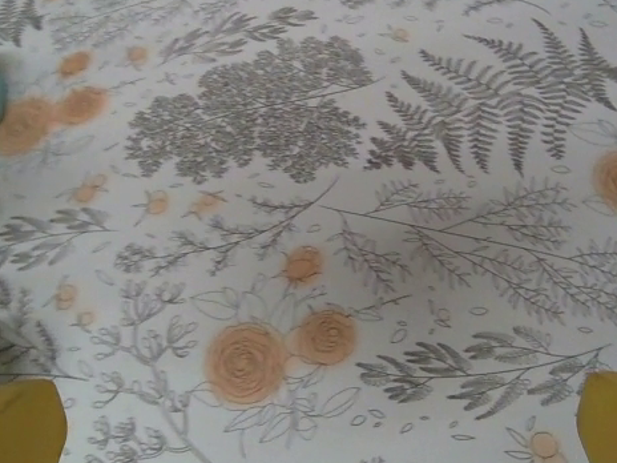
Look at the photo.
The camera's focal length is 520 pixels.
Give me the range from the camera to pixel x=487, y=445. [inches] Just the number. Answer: 8.9
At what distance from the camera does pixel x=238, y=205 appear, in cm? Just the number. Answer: 28.9
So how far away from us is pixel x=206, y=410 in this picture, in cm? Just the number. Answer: 24.8
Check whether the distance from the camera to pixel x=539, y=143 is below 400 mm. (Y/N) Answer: Y
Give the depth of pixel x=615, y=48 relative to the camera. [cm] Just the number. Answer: 29.5
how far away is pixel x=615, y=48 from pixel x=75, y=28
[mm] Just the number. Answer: 358
